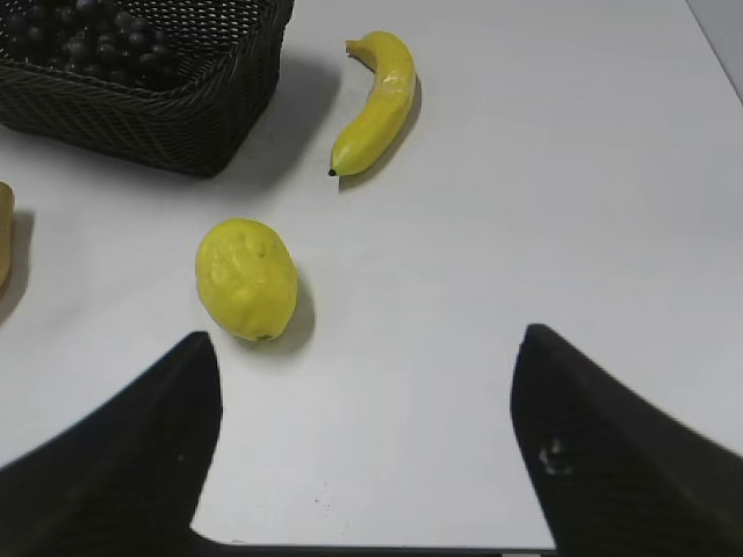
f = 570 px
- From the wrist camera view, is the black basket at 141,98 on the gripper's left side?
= yep
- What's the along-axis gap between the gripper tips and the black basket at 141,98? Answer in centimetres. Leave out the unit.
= 29.8
